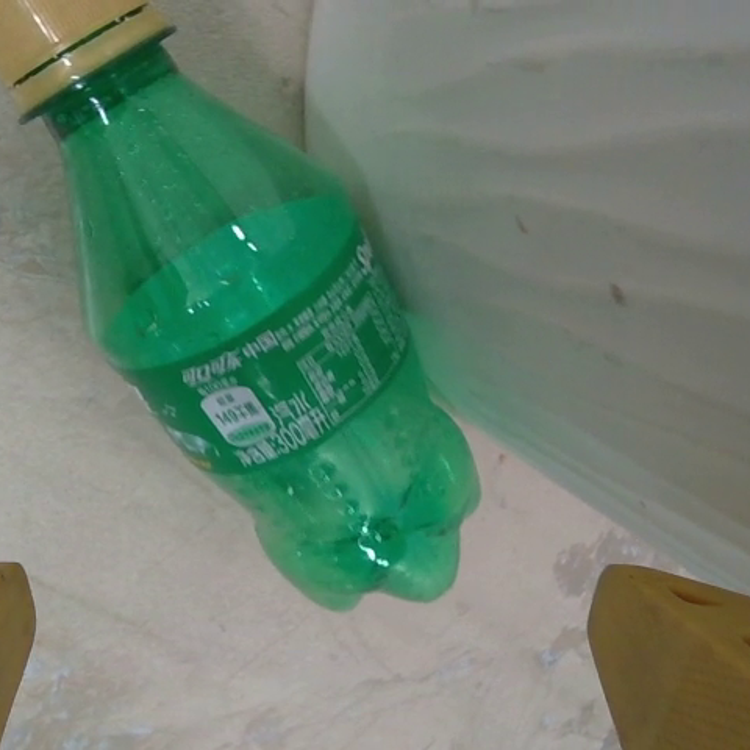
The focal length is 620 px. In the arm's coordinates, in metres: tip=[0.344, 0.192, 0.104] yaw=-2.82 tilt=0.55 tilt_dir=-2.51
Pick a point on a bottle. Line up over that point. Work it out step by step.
Bottle: pixel (266, 360)
Where the gripper would land: (209, 478)
Error right in the image ~ 0.007 m
Error up in the image ~ 0.029 m
Image right, in the arm's axes = (cos(yaw), sin(yaw)) = (cos(-2.82), sin(-2.82)) = (-0.949, -0.316)
Image up, in the arm's axes = (-sin(yaw), cos(yaw)) = (0.316, -0.949)
Move = error right * image right + error up * image up = 0.007 * (-0.949, -0.316) + 0.029 * (0.316, -0.949) = (0.003, -0.030) m
New position = tip + move = (0.344, 0.192) + (0.003, -0.030) = (0.347, 0.162) m
Distance to move = sqrt(0.003**2 + (-0.030)**2) = 0.030 m
Lined up before moving (within 0.02 m)? 0.030 >= 0.02, so no
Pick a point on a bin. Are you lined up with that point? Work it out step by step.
Bin: pixel (592, 235)
Where the gripper would land: (209, 478)
Error right in the image ~ 0.037 m
Error up in the image ~ 0.053 m
Image right, in the arm's axes = (cos(yaw), sin(yaw)) = (cos(-2.82), sin(-2.82)) = (-0.949, -0.316)
Image up, in the arm's axes = (-sin(yaw), cos(yaw)) = (0.316, -0.949)
Move = error right * image right + error up * image up = 0.037 * (-0.949, -0.316) + 0.053 * (0.316, -0.949) = (-0.018, -0.062) m
New position = tip + move = (0.344, 0.192) + (-0.018, -0.062) = (0.326, 0.130) m
Distance to move = sqrt((-0.018)**2 + (-0.062)**2) = 0.065 m
Lined up (within 0.02 m)? 0.065 >= 0.02, so no
